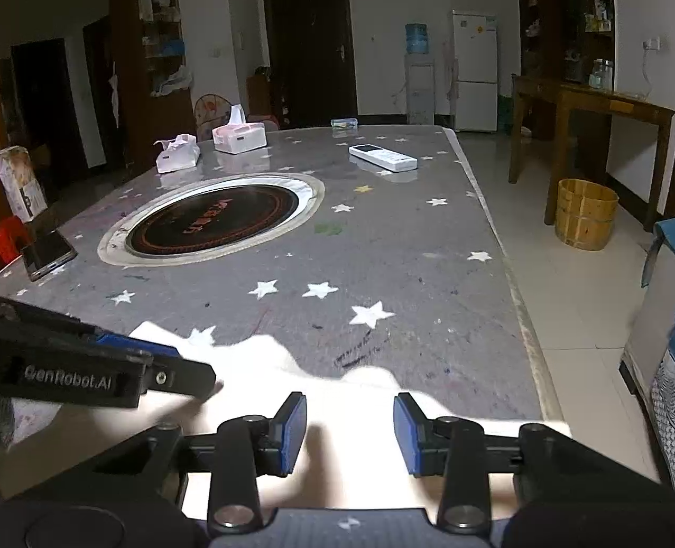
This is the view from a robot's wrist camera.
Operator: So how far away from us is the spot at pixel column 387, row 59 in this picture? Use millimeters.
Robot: That's 4272 mm.
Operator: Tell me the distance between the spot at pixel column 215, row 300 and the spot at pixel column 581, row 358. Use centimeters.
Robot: Just about 122 cm.
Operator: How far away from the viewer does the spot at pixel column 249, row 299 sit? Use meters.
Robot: Estimated at 0.31 m.
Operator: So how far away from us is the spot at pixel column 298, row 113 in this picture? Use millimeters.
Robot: Around 4710 mm.
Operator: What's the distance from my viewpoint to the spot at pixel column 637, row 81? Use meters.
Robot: The depth is 1.73 m.
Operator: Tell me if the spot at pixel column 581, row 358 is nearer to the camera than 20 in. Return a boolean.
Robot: False
